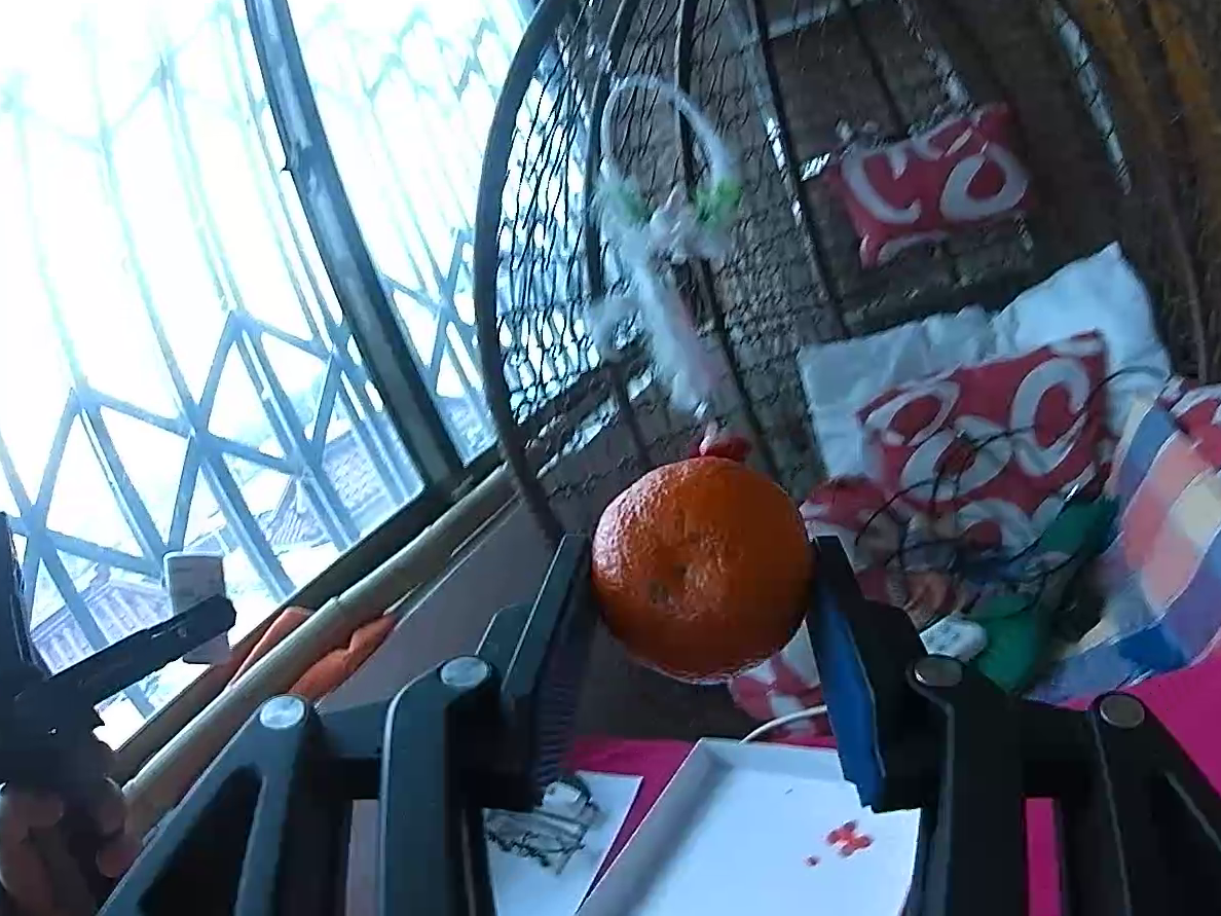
[request] Depth estimate for the orange fruit, please.
[reply] roughly 4.0 inches
[request] width check, the orange fruit vs 0.85 inches: is it wider
(Y/N)
[reply] Y
